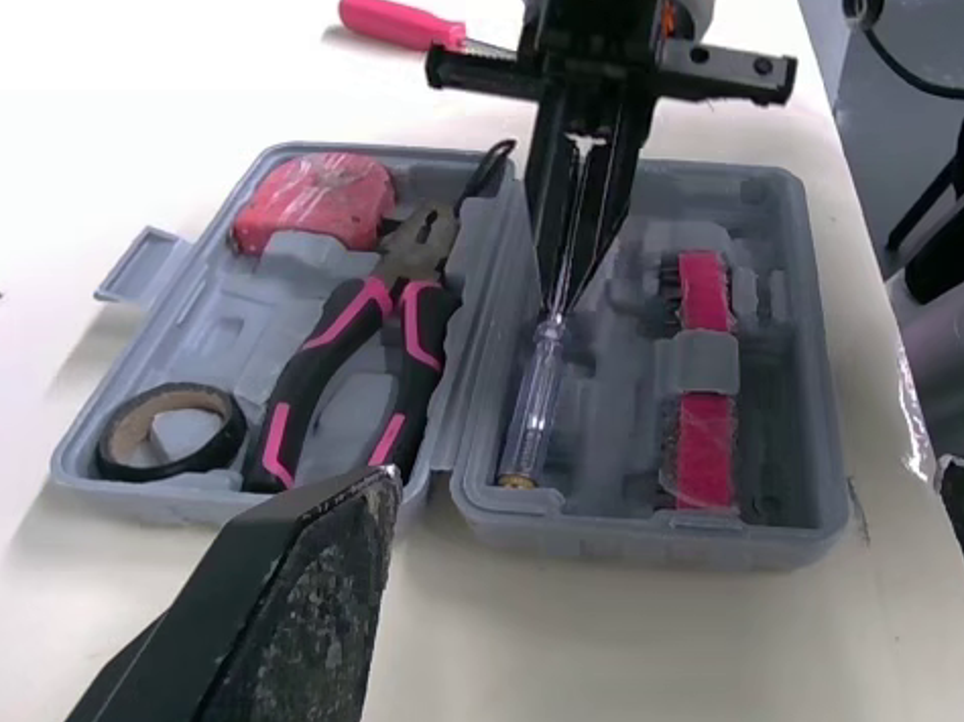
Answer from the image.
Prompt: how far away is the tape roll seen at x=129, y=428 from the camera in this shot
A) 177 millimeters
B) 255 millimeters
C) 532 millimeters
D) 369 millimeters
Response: B

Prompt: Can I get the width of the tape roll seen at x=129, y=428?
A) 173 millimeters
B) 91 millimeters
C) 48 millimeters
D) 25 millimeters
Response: C

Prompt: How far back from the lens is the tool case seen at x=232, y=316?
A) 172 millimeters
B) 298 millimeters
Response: B

